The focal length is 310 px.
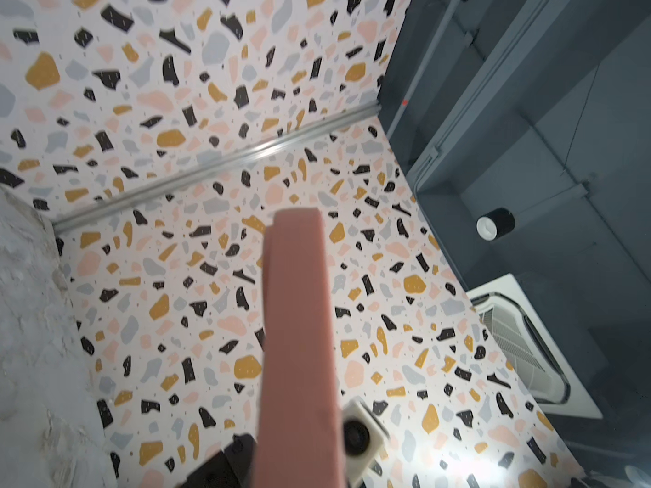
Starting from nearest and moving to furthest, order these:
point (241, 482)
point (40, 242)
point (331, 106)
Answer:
point (241, 482) → point (40, 242) → point (331, 106)

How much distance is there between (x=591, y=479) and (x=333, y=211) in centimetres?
83.5

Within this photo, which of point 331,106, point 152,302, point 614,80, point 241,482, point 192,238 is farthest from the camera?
point 614,80

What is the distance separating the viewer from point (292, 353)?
2.38 inches

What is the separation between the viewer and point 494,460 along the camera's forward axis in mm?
755

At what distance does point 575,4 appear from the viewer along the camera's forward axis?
1969mm

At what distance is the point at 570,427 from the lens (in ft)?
7.778

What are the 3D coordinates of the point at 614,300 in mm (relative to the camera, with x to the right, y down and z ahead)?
(2104, 404, 2505)

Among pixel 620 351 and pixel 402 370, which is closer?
pixel 402 370

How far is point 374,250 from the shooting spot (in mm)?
899

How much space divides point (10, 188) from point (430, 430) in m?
1.059

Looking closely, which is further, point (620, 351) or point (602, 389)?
point (620, 351)

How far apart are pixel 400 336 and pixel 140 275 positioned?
2.251 ft

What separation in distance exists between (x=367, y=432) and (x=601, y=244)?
9.903 ft

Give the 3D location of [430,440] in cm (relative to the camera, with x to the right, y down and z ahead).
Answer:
(24.7, 44.3, 74.5)

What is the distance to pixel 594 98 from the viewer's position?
2.288 metres

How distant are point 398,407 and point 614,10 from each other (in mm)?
2565

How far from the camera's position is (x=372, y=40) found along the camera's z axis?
79.8 cm

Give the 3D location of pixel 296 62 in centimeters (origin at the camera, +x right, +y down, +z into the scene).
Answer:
(-7.1, -37.9, 72.5)

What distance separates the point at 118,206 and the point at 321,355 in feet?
2.887

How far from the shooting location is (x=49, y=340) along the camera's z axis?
0.490 metres

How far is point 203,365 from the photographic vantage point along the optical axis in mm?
687

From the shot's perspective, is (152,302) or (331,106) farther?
(331,106)
